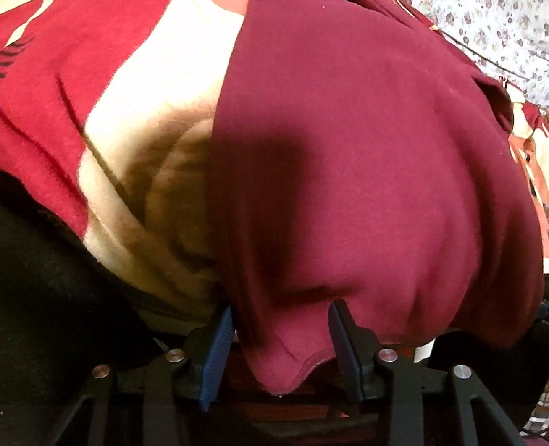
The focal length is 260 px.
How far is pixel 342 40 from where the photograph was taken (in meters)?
0.12

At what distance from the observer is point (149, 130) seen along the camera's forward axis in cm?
9.5

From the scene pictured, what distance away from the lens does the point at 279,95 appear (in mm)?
106

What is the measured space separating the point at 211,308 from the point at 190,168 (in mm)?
66

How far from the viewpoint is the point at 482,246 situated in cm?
15.7

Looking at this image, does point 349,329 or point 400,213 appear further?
point 400,213

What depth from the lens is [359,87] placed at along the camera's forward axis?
0.12 m

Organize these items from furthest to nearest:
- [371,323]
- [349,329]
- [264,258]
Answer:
1. [371,323]
2. [264,258]
3. [349,329]

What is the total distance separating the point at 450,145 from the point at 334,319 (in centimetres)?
14.7

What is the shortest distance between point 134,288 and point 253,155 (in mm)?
80

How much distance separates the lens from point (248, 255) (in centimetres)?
10.9

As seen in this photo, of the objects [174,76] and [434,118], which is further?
[434,118]

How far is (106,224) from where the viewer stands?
0.09m

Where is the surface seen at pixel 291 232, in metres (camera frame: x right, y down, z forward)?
(0.008, 0.004, 0.112)

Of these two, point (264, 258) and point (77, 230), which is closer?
point (77, 230)

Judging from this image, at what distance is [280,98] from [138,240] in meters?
0.09

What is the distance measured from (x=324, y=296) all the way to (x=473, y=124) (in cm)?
17.0

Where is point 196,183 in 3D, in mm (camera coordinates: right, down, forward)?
(-32, -17, 103)

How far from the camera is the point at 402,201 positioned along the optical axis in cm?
13.0

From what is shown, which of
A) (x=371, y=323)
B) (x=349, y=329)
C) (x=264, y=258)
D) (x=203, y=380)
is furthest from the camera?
(x=371, y=323)

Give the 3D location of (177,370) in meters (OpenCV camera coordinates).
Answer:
(-0.031, 0.045, 0.066)

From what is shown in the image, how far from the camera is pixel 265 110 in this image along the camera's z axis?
0.343 feet

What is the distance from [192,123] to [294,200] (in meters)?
0.06
